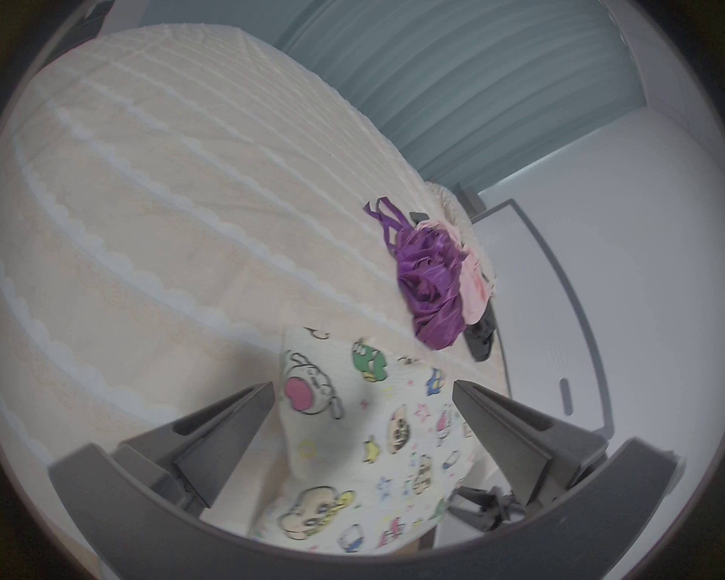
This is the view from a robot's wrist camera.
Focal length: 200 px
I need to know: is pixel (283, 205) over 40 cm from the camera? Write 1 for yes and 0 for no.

0

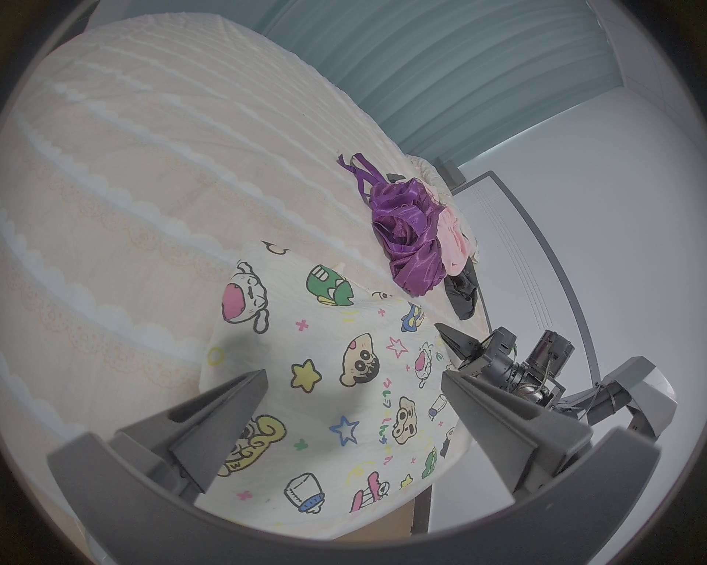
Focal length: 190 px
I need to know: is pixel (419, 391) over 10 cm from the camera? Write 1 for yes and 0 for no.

1

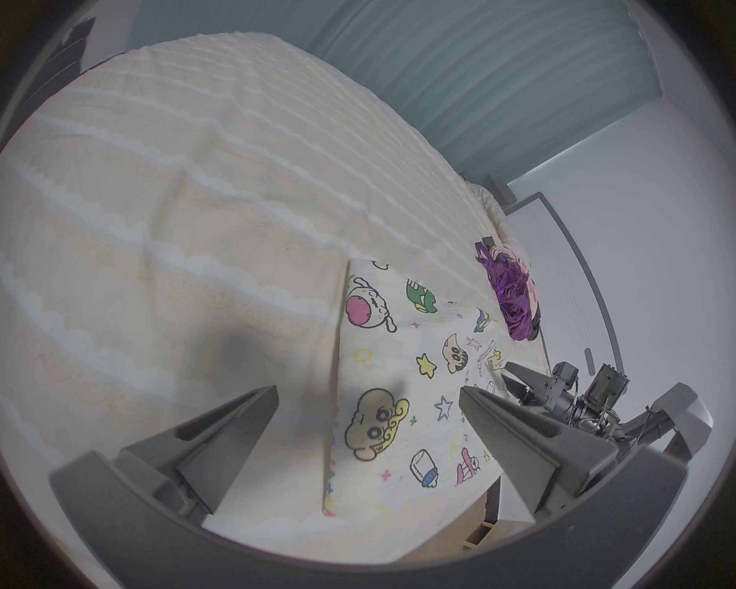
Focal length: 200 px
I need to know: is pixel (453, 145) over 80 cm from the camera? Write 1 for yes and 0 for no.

1

